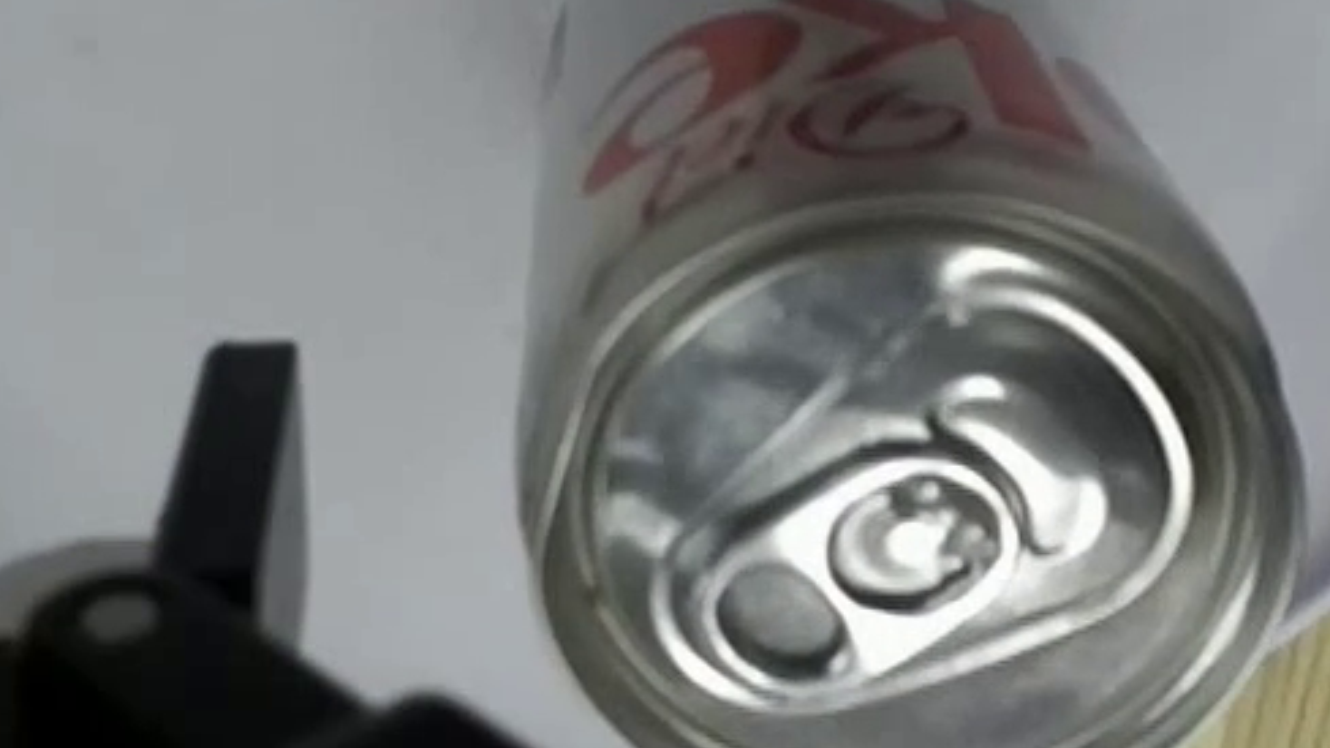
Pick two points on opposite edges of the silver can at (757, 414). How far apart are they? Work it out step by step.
True size ≈ 5.2 cm
Edges: (533, 558), (1149, 163)
Apparent size = √((1149 - 533)² + (558 - 163)²) = 732 px
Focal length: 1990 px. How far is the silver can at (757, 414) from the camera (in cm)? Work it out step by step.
Distance from the camera = focal length · true size / apparent size = 1990 · 5.2 / 732 = 14.1 cm
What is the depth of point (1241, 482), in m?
0.139
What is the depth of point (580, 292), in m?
0.148
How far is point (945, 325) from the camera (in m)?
0.136
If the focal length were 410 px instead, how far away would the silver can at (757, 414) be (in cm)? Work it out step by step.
Distance from the camera = focal length · true size / apparent size = 410 · 5.2 / 732 = 2.9 cm
